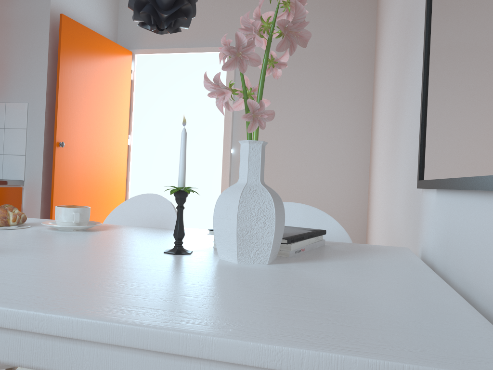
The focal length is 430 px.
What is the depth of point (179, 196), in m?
0.873
